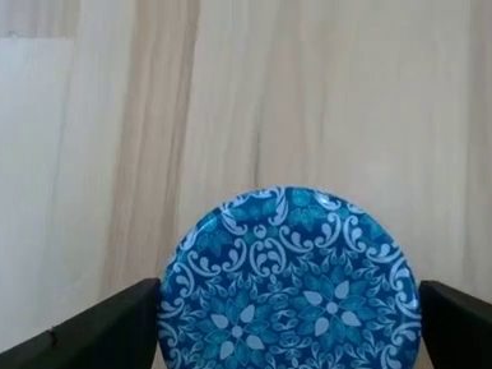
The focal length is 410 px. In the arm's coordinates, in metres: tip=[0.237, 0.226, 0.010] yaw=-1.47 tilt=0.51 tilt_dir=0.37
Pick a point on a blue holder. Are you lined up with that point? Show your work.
Blue holder: pixel (289, 321)
Where the gripper would land: (296, 299)
Offset right in the picture ≈ -0.001 m
Offset up in the picture ≈ -0.004 m
Picture right, in the arm's axes = (cos(yaw), sin(yaw)) = (cos(-1.47), sin(-1.47)) = (0.101, -0.995)
Picture up, in the arm's axes = (-sin(yaw), cos(yaw)) = (0.995, 0.101)
Move = offset right × picture right + offset up × picture up = -0.001 × (0.101, -0.995) + (-0.004) × (0.995, 0.101) = (-0.004, 0.001) m
Target = tip + move = (0.237, 0.226) + (-0.004, 0.001) = (0.233, 0.227) m
Length of the move = √((-0.004)² + 0.001²) = 0.004 m
Lined up (within 0.02 m)? 0.004 < 0.02, so yes
